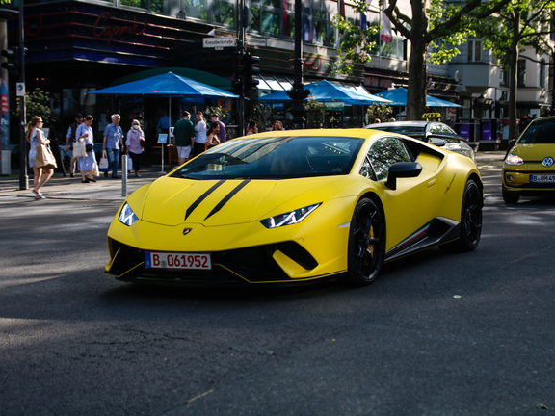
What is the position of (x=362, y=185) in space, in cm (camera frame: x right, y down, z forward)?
(68, -18, 601)

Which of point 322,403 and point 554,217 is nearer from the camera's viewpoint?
point 322,403

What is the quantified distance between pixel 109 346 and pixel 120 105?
2376cm

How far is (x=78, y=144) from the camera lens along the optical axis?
19582 mm

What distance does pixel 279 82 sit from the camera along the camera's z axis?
31.6 m

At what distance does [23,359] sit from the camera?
4.07 meters

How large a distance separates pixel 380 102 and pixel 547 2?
1186cm

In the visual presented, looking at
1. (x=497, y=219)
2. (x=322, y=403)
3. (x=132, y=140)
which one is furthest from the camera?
(x=132, y=140)

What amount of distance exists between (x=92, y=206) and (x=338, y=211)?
30.4ft

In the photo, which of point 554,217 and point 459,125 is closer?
point 554,217

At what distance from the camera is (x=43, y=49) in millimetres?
25030

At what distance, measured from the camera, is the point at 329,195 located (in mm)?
5651

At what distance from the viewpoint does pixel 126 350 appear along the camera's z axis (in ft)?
13.8

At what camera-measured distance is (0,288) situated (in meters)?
6.11

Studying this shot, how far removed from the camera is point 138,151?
21.9 metres

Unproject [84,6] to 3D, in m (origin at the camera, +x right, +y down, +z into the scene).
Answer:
(-6.28, -6.56, 24.66)

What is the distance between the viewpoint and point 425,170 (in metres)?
7.24

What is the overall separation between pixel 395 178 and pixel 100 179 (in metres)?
15.9

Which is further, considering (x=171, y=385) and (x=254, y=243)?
(x=254, y=243)

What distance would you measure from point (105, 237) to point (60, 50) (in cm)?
1702

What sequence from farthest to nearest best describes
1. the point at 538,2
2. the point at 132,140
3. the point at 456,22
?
the point at 538,2, the point at 456,22, the point at 132,140

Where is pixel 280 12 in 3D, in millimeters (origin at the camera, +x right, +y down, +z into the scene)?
(156, -9082, 35125)

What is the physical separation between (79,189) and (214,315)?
13675 millimetres
